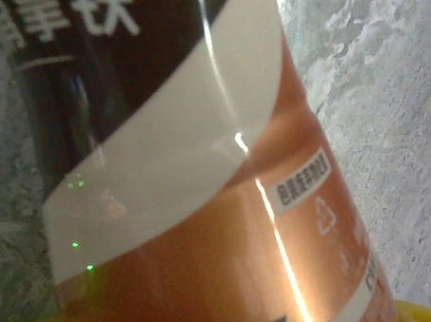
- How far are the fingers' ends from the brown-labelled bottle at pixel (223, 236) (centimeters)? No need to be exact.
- About 5 cm from the brown-labelled bottle at pixel (223, 236).
